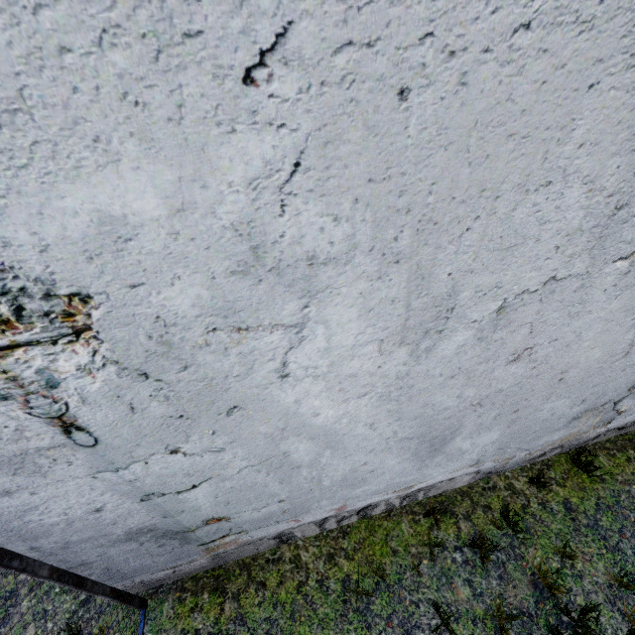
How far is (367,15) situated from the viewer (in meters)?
0.99

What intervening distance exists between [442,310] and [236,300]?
123 cm

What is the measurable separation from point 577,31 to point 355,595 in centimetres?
494

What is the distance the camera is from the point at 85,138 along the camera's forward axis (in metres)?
1.01

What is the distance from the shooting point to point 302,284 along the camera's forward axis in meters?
1.57

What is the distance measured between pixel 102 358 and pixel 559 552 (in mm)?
5136

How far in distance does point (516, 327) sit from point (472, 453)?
210 centimetres

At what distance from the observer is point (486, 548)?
12.0 ft

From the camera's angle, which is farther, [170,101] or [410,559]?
[410,559]

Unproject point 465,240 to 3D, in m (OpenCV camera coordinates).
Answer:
(0.77, -0.40, 1.66)

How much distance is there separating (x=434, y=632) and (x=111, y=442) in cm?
386

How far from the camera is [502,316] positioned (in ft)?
7.05

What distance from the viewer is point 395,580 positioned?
3.71 meters

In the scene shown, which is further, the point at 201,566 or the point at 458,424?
the point at 201,566

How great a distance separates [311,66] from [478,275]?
1.38 meters

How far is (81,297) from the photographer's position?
4.38 feet

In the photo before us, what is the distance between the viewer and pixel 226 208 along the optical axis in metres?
1.25

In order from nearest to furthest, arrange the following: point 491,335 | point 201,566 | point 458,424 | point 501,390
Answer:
1. point 491,335
2. point 501,390
3. point 458,424
4. point 201,566

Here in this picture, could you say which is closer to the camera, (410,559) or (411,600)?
(411,600)

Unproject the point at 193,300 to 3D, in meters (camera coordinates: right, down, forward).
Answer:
(-0.58, -0.08, 1.48)

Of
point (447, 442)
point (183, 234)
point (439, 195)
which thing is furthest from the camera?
point (447, 442)

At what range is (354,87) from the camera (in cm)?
110

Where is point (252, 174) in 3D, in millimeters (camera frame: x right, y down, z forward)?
(-245, -541, 1197)
